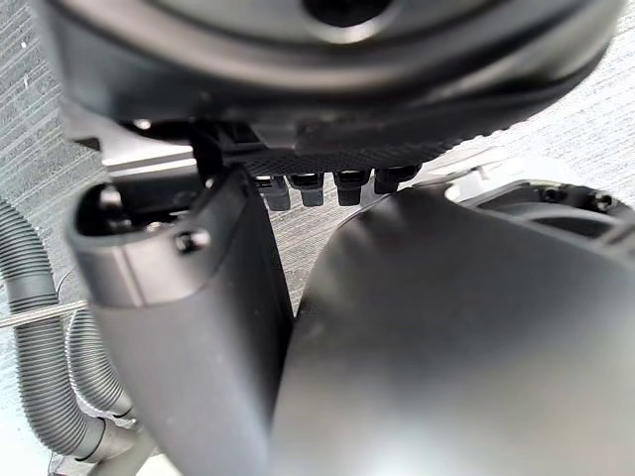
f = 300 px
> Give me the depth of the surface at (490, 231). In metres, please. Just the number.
0.077
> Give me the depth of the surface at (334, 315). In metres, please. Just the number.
0.074
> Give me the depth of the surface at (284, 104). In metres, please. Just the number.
0.048
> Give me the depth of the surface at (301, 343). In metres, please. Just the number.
0.071
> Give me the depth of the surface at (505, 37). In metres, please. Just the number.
0.042
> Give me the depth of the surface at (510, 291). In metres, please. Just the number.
0.063
